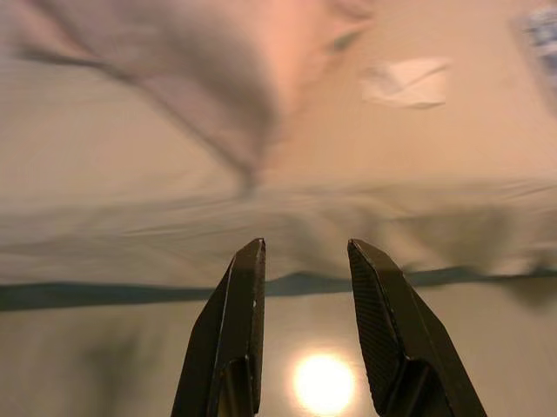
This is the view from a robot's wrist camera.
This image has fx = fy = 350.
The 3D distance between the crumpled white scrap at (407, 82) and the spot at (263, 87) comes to 8.8 inches.
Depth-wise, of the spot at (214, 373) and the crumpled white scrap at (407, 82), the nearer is the spot at (214, 373).
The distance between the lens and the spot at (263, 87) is 12.4 inches.
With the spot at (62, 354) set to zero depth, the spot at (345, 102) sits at -14.9 inches.
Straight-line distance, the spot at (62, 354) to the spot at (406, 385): 37.6 inches.
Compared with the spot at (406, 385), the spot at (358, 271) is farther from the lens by 1.2 inches.
